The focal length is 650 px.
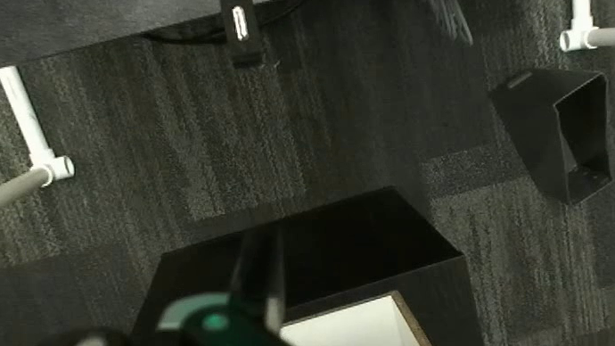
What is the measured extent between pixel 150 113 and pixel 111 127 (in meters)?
0.073

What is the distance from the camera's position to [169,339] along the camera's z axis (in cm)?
11.6

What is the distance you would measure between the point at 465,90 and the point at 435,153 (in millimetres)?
132

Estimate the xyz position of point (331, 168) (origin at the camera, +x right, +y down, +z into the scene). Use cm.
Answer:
(4.6, -0.7, 124.8)

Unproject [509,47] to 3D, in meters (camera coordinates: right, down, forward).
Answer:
(0.383, -0.237, 1.238)

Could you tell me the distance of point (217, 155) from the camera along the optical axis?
123.1 centimetres

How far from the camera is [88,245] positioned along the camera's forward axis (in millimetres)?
1240

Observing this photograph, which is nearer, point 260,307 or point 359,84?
point 260,307

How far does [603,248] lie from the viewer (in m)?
1.326

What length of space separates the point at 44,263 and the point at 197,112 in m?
0.399

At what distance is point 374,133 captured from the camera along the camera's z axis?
4.086 ft

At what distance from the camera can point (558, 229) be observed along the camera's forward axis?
51.60 inches

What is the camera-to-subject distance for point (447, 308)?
837 mm

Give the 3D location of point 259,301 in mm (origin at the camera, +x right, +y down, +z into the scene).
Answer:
(-9, 24, 123)

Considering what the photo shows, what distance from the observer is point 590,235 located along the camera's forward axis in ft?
4.326

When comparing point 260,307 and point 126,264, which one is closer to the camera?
point 260,307

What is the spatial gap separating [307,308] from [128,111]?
0.581 m

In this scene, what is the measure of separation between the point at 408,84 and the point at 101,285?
69.2 cm

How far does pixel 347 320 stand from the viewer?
31.85 inches

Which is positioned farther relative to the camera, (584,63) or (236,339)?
(584,63)

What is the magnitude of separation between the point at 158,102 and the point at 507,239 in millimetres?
729
